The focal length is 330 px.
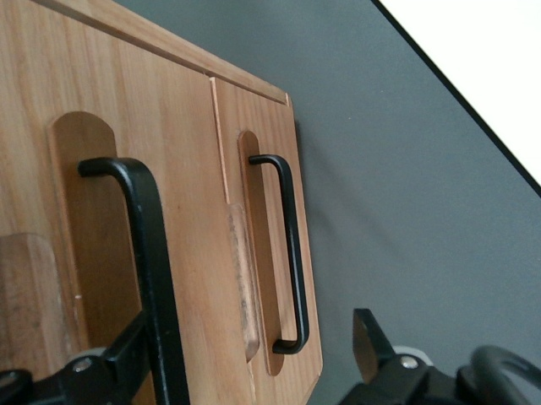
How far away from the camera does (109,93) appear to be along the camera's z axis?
156 mm

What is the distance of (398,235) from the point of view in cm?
35.8

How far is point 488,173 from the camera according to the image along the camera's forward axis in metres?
0.316

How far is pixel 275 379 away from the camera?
285mm

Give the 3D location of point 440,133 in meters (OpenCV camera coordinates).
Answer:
(0.169, -0.071, 0.329)

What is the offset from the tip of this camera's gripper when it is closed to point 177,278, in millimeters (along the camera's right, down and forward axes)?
(-46, -10, 34)

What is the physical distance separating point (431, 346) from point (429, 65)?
30.0cm

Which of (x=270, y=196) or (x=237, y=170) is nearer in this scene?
(x=237, y=170)

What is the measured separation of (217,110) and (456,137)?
23.9 centimetres

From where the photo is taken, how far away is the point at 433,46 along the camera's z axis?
32.1 cm

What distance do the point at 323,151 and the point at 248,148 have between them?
13.1 cm

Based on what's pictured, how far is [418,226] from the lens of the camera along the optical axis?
348mm

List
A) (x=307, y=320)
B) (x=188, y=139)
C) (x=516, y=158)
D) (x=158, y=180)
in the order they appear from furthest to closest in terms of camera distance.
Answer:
1. (x=516, y=158)
2. (x=307, y=320)
3. (x=188, y=139)
4. (x=158, y=180)

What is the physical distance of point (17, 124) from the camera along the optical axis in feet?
0.389

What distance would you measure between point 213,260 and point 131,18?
0.151 meters

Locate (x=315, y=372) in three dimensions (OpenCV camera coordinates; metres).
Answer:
(0.048, 0.199, 0.380)

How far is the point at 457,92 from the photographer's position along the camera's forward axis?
31.7cm

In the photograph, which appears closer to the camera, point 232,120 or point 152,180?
point 152,180

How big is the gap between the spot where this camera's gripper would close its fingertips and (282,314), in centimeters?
15.4

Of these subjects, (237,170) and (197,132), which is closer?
(197,132)

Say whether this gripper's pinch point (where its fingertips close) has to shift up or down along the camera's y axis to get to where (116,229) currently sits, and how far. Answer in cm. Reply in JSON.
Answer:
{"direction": "up", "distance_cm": 4.1}

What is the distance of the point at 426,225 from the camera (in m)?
0.345

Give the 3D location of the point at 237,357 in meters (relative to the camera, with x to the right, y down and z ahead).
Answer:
(-0.027, 0.113, 0.237)

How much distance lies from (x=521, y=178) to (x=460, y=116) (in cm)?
8.1

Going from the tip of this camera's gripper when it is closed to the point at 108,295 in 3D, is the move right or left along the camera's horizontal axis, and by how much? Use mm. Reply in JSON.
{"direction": "left", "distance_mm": 64}

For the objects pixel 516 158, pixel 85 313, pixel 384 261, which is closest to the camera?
pixel 85 313

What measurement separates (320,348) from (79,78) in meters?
0.384
